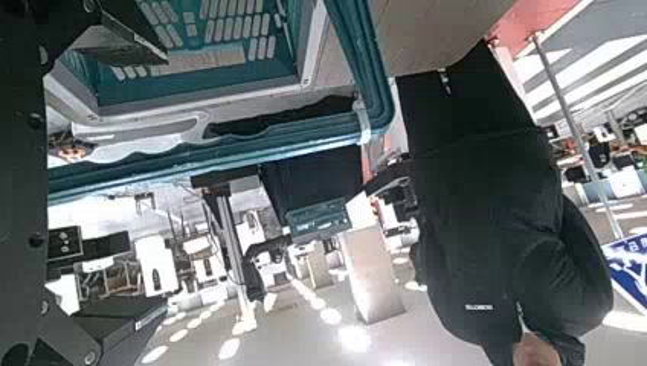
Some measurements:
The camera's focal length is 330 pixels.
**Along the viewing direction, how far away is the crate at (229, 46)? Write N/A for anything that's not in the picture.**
32.1 cm

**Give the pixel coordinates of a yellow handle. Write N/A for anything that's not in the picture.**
N/A

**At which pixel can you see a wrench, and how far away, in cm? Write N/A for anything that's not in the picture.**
N/A

